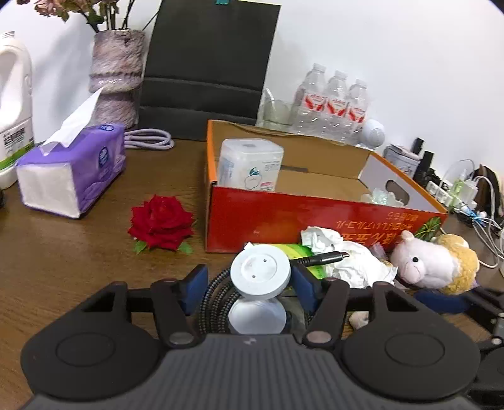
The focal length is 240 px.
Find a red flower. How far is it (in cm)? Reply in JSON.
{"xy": [161, 222], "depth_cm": 19.5}
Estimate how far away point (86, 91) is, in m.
0.470
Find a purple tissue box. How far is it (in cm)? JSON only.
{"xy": [62, 183], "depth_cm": 17.8}
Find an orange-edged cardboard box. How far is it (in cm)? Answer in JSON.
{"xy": [324, 177], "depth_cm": 43.4}
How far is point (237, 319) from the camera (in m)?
0.139
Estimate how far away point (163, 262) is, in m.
0.191
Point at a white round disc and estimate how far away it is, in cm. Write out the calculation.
Location: (261, 268)
Opposite edges: (230, 272), (290, 272)
Size in pixels = 290 - 230 = 60 px
Actual size ≈ 3.8 cm
Depth = focal length * actual size / size in pixels = 240 * 3.8 / 60 = 15.2 cm
